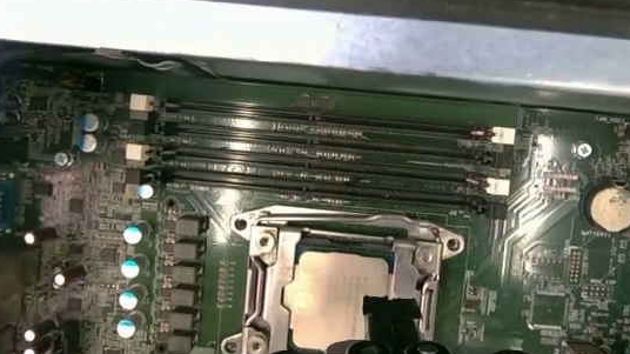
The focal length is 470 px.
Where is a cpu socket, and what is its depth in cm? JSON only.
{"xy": [317, 260], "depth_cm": 20.1}
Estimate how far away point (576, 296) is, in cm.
20.8
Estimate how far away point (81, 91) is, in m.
0.208
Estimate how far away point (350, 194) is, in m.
0.206
